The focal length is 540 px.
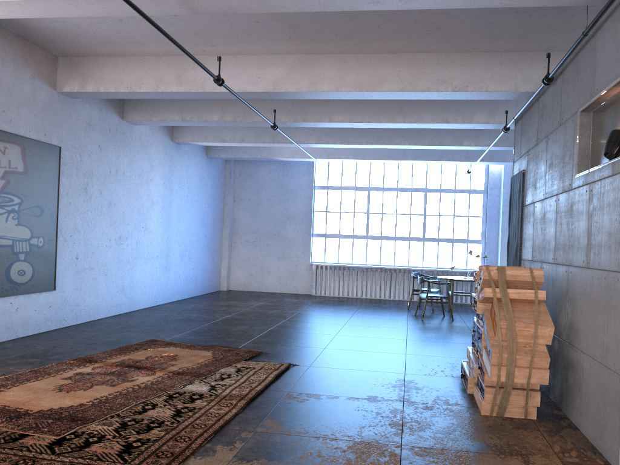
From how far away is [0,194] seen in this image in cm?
676

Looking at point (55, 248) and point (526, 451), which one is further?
point (55, 248)

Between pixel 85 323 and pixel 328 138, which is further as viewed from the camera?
pixel 328 138

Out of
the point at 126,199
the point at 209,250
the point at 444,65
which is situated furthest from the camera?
the point at 209,250

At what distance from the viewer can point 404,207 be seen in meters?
14.5

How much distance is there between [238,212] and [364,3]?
10961 millimetres

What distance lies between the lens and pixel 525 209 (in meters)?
6.91

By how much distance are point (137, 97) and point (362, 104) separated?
140 inches

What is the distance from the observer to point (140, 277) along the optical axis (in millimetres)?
10412

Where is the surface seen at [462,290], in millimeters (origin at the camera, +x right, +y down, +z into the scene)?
(3361, 1197, 13917)

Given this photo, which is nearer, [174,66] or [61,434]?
[61,434]

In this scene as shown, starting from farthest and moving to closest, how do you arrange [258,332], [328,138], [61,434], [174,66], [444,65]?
1. [328,138]
2. [258,332]
3. [174,66]
4. [444,65]
5. [61,434]

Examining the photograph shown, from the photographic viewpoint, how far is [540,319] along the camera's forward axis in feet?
15.0

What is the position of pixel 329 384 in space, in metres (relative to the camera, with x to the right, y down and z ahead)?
(-0.03, 1.44, 5.48)

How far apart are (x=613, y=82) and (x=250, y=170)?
11.9m

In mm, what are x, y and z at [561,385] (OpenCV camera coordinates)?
(2121, 1314, 4968)

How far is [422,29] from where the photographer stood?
6.24m

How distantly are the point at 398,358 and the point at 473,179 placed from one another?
845 cm

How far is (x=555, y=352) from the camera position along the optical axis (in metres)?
5.22

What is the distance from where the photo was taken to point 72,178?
8218mm

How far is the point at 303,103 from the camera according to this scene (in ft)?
29.8

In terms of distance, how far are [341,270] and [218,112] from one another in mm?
6266

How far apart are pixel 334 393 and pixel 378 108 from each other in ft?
17.4
